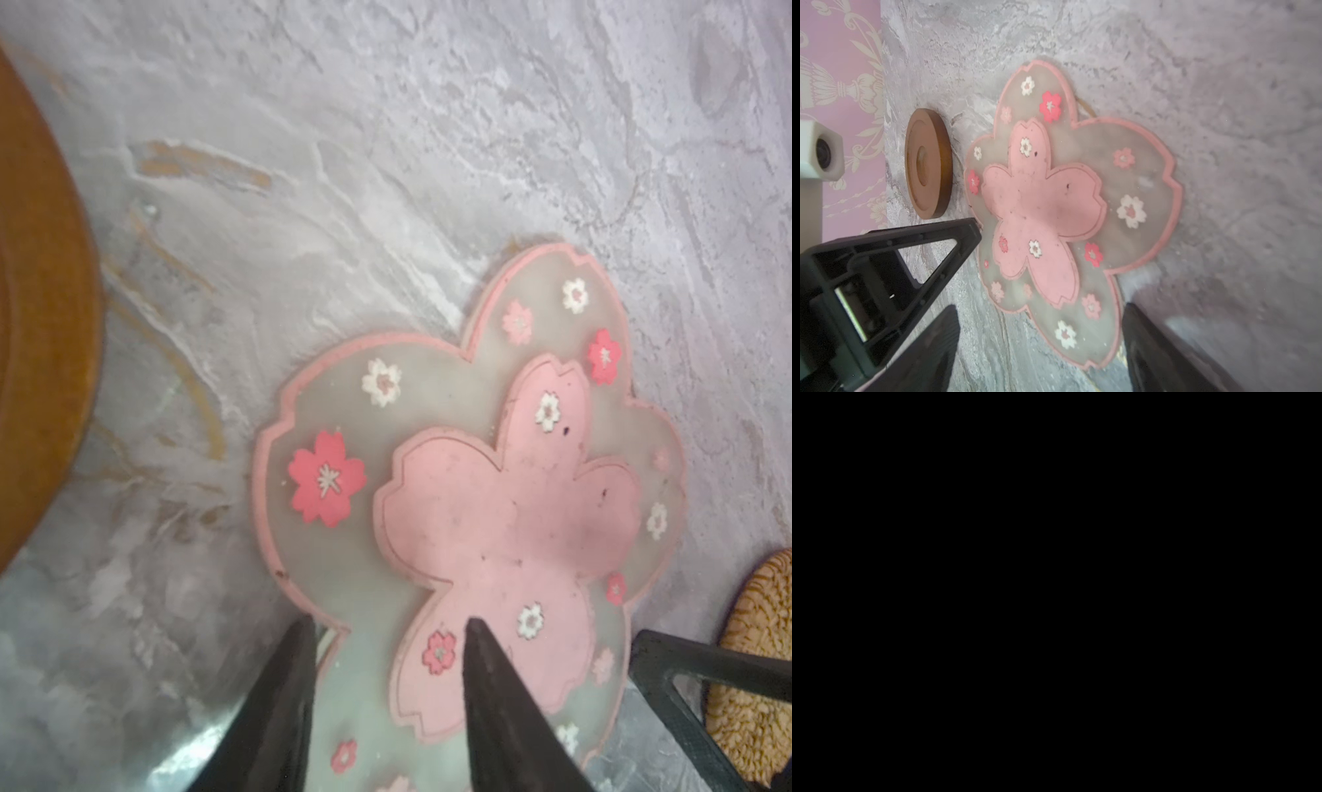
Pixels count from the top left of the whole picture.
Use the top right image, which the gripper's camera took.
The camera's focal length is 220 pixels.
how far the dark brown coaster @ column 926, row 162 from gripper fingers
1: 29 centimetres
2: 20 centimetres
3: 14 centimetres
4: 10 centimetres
2
